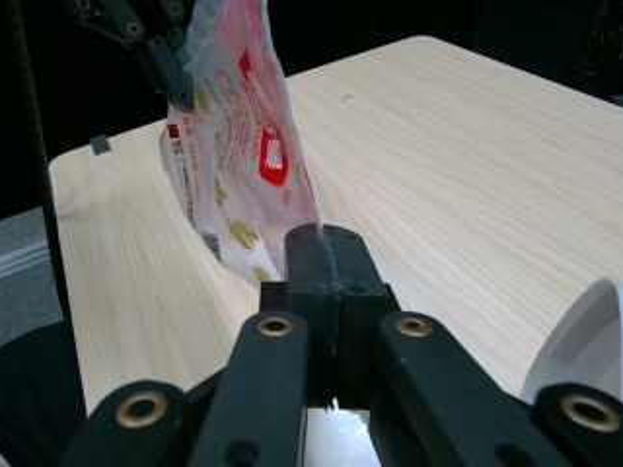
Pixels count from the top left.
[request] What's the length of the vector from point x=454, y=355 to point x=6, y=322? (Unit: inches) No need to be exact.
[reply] 52 inches.
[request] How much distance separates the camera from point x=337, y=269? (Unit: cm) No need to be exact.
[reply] 9 centimetres.
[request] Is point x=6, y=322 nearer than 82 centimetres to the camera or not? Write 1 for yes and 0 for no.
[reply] 0
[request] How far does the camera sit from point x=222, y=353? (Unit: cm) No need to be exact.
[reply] 30 centimetres.
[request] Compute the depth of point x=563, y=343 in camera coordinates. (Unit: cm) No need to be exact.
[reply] 14 centimetres.
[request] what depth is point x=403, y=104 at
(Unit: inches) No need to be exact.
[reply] 21 inches.
